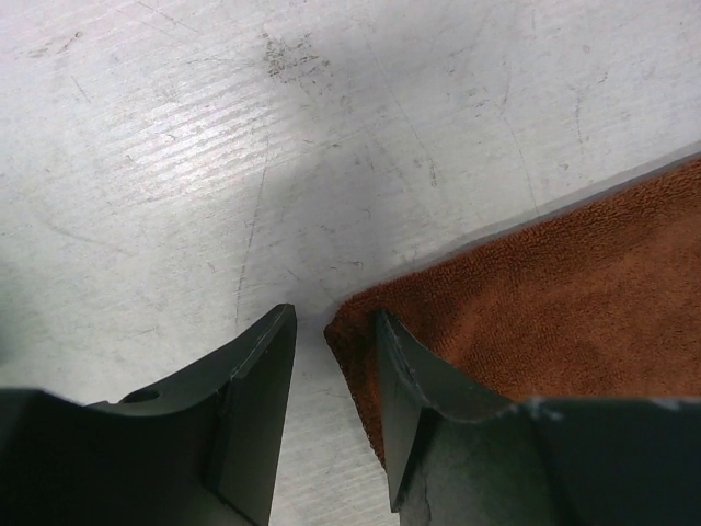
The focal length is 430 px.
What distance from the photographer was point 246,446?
0.275ft

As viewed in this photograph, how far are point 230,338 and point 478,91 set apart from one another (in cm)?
11.7

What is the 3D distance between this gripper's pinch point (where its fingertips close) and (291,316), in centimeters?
1.6

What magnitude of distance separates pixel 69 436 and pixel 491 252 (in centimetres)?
13.5

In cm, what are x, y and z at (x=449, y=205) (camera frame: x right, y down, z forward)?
(3.4, -2.1, 14.3)

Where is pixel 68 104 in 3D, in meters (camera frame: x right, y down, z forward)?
(-0.083, -0.048, 0.126)

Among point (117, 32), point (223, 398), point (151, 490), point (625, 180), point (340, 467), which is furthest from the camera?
point (340, 467)

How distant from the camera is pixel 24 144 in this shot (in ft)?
0.423

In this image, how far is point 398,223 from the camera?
0.144 meters

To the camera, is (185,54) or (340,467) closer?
(185,54)

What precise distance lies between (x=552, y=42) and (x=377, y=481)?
0.571 ft

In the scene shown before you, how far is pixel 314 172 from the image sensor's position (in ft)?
0.450

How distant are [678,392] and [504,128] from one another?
128 millimetres

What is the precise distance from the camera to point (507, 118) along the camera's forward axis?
0.135 metres

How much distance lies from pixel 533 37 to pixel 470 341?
10.1cm

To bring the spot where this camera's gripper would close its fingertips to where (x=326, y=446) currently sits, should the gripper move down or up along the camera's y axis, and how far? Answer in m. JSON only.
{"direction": "down", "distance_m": 0.055}

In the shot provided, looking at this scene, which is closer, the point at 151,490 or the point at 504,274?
the point at 151,490

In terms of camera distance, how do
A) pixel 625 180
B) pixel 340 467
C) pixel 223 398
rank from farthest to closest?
1. pixel 340 467
2. pixel 625 180
3. pixel 223 398

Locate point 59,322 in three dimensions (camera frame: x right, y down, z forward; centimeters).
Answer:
(-10.1, 1.9, 14.9)

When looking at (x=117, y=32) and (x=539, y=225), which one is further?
(x=539, y=225)

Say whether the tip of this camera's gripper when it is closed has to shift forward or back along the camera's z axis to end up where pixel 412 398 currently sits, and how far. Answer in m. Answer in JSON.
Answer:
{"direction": "back", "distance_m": 0.074}

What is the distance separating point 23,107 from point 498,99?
143 millimetres

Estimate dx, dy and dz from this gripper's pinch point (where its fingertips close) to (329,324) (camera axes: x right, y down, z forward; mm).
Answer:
(-2, 3, 5)

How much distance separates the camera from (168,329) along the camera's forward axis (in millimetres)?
152

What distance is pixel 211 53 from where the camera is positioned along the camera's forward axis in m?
0.124

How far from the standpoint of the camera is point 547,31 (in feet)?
0.419

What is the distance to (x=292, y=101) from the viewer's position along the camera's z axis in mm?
130
